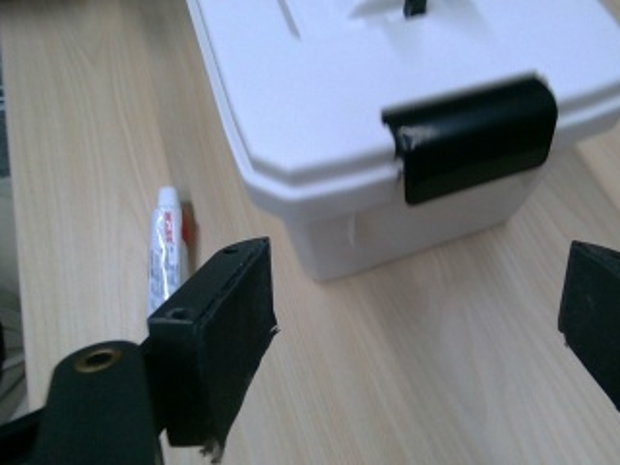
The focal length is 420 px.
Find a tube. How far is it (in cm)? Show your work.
Location: (165, 252)
Opposite edges: (151, 250), (187, 251)
Span in pixels = sqrt((187 - 151)^2 + (251 - 250)^2) = 36 px
Physical span: about 2.1 cm
Distance from the camera = focal length * physical span / span in pixels = 420 * 2.1 / 36 = 24.5 cm
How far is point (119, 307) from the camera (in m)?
0.265
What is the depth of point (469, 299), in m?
0.281
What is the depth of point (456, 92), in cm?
16.1
